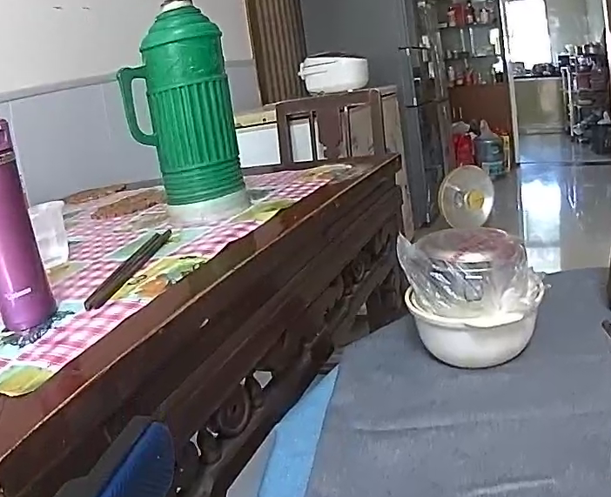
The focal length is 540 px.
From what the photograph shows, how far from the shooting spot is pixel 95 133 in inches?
64.29

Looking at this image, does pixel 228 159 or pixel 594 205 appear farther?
pixel 594 205

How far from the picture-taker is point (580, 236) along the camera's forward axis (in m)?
2.62

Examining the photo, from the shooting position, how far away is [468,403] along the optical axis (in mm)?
570

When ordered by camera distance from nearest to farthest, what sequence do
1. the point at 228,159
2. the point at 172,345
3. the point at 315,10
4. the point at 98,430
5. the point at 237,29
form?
the point at 98,430, the point at 172,345, the point at 228,159, the point at 237,29, the point at 315,10

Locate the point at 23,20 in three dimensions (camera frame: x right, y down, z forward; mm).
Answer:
(-851, -664, 1314)

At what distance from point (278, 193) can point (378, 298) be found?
297 millimetres

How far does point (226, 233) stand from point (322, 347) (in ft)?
0.72

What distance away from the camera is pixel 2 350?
0.44 metres

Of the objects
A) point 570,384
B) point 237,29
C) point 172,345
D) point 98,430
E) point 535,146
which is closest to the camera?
point 98,430

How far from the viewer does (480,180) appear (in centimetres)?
269.2

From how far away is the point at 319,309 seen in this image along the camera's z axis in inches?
29.53

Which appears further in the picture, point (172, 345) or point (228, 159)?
point (228, 159)

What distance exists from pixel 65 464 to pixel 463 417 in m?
0.41

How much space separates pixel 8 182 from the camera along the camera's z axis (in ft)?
1.51

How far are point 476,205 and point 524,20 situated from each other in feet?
8.77

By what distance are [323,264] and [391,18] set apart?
248.5 cm

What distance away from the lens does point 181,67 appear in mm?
708

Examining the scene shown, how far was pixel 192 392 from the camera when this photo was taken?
47.8 cm

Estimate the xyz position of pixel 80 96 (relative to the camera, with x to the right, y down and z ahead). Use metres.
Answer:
(-0.733, -0.484, 1.559)

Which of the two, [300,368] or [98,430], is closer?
[98,430]

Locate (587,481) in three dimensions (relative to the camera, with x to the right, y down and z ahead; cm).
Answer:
(25.4, 21.7, 40.8)

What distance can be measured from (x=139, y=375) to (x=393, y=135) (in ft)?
8.07
